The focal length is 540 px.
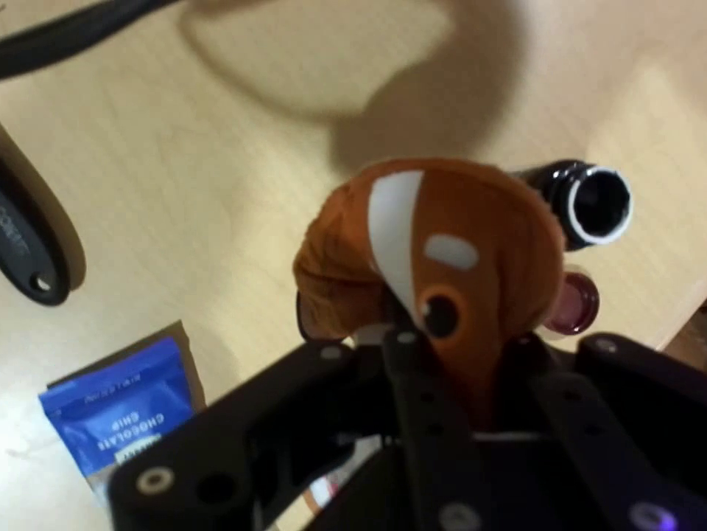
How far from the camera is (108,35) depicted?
27.4 centimetres

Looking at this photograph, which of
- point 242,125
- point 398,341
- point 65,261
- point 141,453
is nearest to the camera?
point 141,453

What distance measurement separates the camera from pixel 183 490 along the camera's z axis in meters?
0.081

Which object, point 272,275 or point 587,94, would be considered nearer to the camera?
point 272,275

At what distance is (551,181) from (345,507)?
0.250m

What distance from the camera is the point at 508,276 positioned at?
0.414 ft

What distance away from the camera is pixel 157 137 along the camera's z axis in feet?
0.933

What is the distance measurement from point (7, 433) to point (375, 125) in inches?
10.25

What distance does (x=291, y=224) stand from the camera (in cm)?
30.8

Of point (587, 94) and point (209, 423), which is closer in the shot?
point (209, 423)

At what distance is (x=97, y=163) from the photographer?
0.277 meters

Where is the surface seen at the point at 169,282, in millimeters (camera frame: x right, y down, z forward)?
(-101, 9, 291)

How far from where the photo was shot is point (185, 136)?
0.946 ft

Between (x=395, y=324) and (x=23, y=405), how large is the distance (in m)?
0.235

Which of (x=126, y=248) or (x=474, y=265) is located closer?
(x=474, y=265)

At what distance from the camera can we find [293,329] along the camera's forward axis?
31.1 centimetres

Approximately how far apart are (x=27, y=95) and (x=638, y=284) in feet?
1.275

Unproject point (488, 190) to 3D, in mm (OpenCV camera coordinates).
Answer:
(32, -18, 129)

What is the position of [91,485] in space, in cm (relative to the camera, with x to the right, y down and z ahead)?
(-13.5, 11.3, 27.2)

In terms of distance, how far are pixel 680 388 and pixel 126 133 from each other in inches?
10.54

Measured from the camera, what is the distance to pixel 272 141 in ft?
0.989

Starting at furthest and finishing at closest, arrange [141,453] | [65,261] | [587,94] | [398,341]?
[587,94]
[65,261]
[398,341]
[141,453]

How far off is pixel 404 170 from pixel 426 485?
0.083 meters
